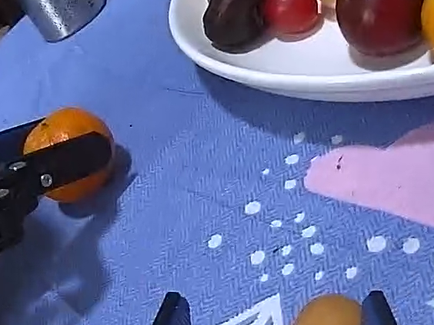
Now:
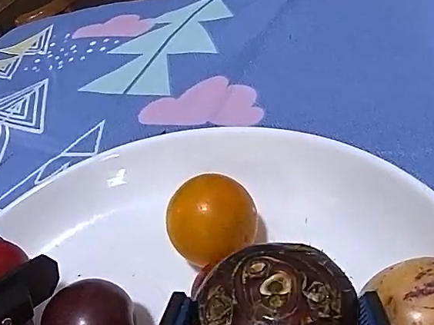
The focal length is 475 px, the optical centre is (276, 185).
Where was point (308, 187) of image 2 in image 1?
out of view
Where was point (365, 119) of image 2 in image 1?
out of view
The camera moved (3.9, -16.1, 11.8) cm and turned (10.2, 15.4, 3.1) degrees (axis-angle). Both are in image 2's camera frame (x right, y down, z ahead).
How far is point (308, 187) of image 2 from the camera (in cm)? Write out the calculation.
Same point in image 1: out of view, so can't triangulate
Depth by eye ≈ 20.0 cm
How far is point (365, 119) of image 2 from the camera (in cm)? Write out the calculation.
Same point in image 1: out of view, so can't triangulate
Depth by eye ≈ 25.9 cm
